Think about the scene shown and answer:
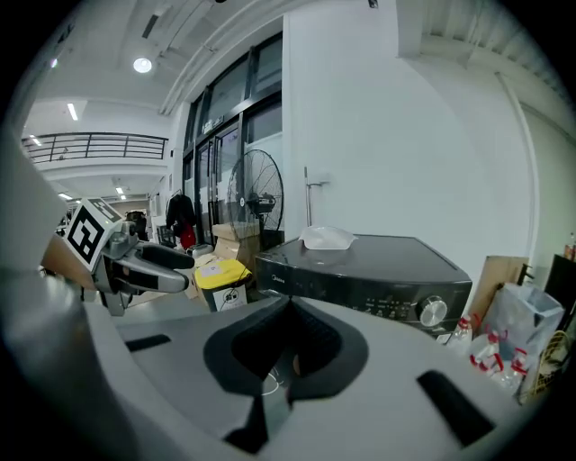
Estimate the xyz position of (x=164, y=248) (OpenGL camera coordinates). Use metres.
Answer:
(-0.225, -0.031, -0.191)

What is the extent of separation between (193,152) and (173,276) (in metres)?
4.050

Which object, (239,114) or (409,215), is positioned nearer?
(409,215)

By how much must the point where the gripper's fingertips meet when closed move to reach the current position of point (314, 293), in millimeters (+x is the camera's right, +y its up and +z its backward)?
(68, -102, -212)

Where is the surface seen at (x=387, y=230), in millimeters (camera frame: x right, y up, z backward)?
(686, -2, -841)

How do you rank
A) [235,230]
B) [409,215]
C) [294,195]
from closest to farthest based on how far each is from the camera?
[409,215], [294,195], [235,230]

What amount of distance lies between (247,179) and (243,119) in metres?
1.000

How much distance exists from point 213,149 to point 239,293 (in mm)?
2613

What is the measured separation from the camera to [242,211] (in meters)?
1.961

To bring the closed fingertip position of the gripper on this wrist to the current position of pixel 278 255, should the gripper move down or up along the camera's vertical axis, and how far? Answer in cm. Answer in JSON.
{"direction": "down", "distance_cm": 2.8}

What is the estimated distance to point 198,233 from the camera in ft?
9.294

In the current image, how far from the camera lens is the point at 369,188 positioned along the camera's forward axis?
0.864m

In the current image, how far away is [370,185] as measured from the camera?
0.856 meters

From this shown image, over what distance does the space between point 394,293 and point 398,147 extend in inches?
39.64

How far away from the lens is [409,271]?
0.816 ft

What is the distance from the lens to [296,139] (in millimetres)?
1078

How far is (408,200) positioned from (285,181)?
98.1 cm

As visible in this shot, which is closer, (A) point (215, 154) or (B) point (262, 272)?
(B) point (262, 272)

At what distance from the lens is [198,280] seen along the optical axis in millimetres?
832

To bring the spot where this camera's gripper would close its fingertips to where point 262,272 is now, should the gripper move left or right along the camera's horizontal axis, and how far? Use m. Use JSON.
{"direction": "left", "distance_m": 0.082}

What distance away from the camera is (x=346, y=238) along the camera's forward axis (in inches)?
18.14

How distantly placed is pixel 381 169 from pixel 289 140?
0.819m

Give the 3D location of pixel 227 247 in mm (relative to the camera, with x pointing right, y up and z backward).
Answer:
(-731, -191, -1491)

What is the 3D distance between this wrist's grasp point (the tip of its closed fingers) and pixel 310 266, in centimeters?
24.1

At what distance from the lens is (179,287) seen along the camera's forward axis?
0.451 ft

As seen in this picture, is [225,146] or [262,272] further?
[225,146]

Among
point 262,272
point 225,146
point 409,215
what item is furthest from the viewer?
point 225,146
